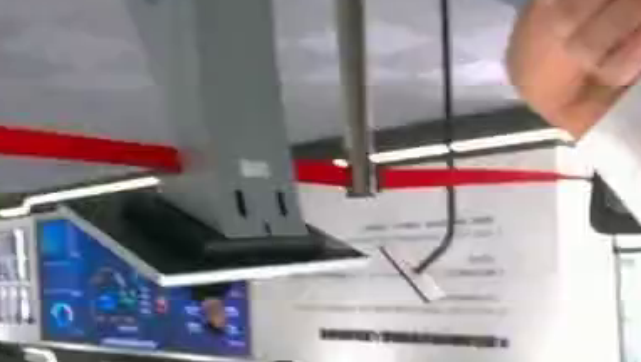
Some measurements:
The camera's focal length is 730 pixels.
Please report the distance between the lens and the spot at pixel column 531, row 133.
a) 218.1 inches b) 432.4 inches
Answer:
a) 218.1 inches
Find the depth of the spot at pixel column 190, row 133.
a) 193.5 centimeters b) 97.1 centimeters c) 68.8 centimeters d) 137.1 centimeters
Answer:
d) 137.1 centimeters
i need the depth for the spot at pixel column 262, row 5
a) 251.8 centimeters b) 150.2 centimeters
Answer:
b) 150.2 centimeters
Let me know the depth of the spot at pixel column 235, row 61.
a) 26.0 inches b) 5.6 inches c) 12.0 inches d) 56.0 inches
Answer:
d) 56.0 inches
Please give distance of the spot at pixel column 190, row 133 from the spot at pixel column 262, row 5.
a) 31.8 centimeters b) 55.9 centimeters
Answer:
a) 31.8 centimeters
